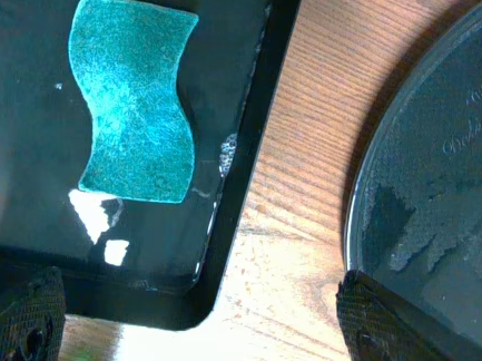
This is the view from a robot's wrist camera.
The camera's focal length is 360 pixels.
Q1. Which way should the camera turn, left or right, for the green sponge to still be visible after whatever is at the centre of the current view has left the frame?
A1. left

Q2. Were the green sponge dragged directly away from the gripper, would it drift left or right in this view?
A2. left

